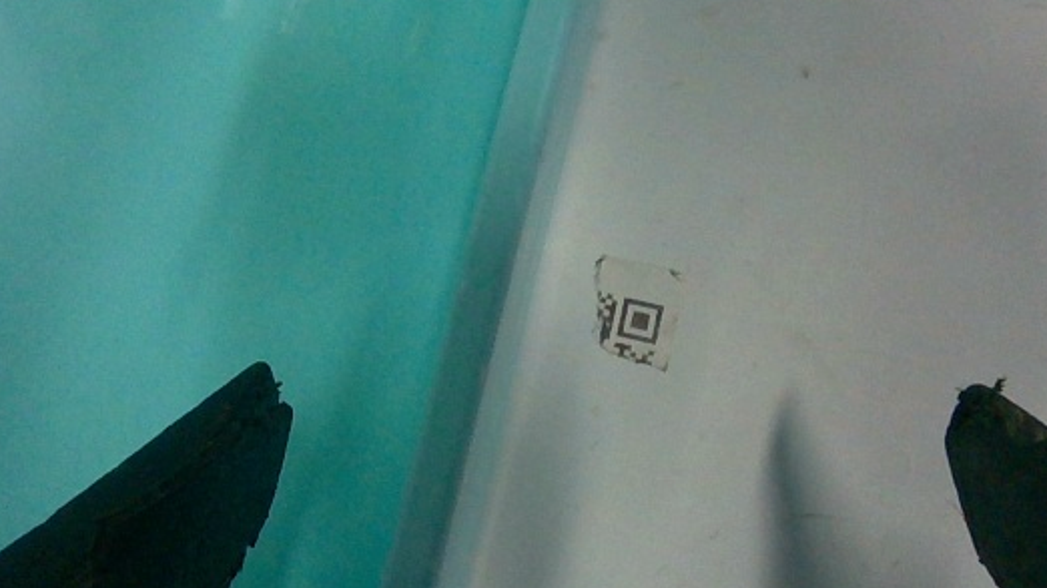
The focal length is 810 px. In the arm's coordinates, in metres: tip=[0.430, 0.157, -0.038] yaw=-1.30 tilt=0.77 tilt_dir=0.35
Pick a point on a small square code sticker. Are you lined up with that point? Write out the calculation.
Small square code sticker: pixel (638, 312)
Going straight down, the gripper lands at: (613, 404)
Gap right in the image ≈ 0.005 m
Gap up in the image ≈ 0.018 m
Image right, in the arm's axes = (cos(yaw), sin(yaw)) = (cos(-1.30), sin(-1.30)) = (0.267, -0.964)
Image up, in the arm's axes = (-sin(yaw), cos(yaw)) = (0.964, 0.267)
Move = gap right * image right + gap up * image up = 0.005 * (0.267, -0.964) + 0.018 * (0.964, 0.267) = (0.019, 0.000) m
New position = tip + move = (0.430, 0.157) + (0.019, 0.000) = (0.449, 0.157) m
Distance to move = sqrt(0.019^2 + 0.000^2) = 0.019 m
Lined up (within 0.02 m)? 0.019 < 0.02, so yes
